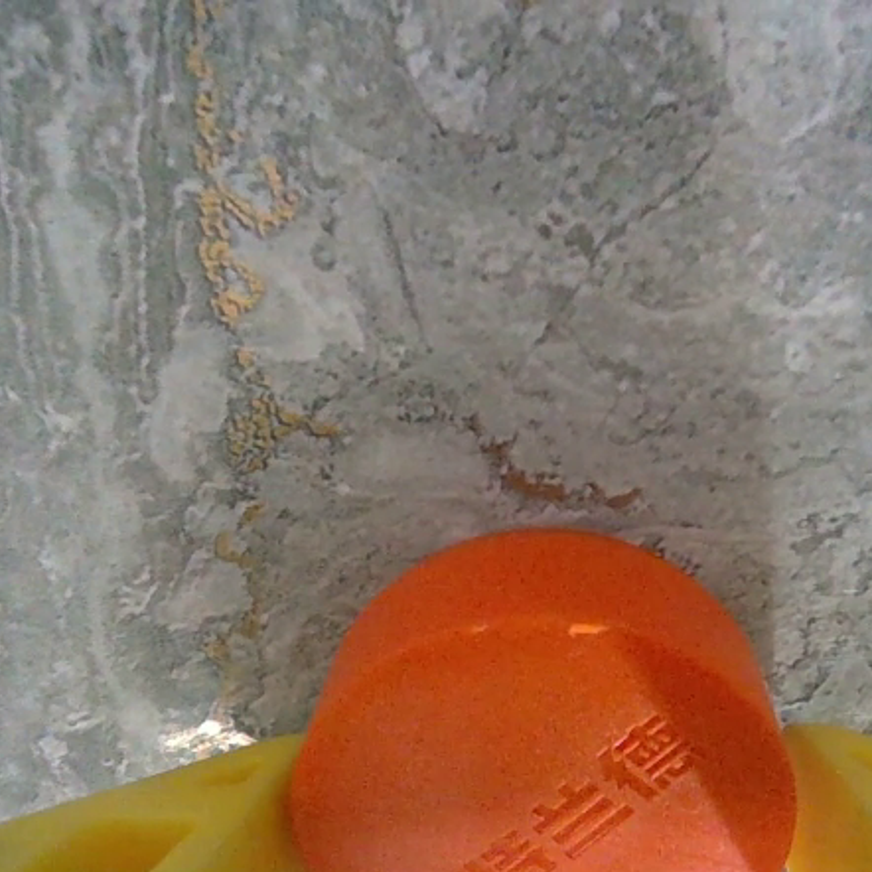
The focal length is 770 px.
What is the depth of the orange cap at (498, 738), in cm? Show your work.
True size ≈ 4.6 cm
Opposite edges: (306, 738), (780, 738)
Apparent size = 780 - 306 = 474 px
Depth = focal length × true size / apparent size = 770 × 4.6 / 474 = 7.5 cm
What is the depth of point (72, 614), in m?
0.089
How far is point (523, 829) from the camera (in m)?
0.078
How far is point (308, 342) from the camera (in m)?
0.077
